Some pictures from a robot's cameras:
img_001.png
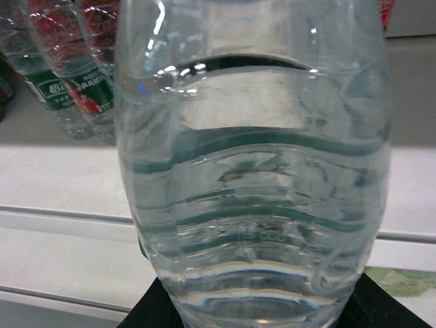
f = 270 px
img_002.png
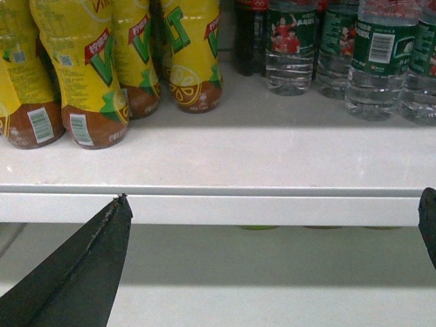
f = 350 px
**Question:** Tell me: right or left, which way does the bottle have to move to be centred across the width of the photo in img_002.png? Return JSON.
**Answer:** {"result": "left"}

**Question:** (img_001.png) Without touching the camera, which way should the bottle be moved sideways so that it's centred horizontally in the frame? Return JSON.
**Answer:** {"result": "right"}

